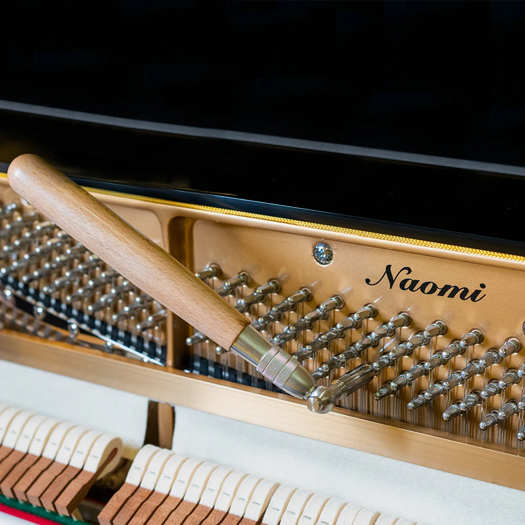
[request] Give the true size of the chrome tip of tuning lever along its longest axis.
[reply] 2.5 in
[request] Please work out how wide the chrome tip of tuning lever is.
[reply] 0.9 in
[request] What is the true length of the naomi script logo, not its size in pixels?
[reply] 3.3 in
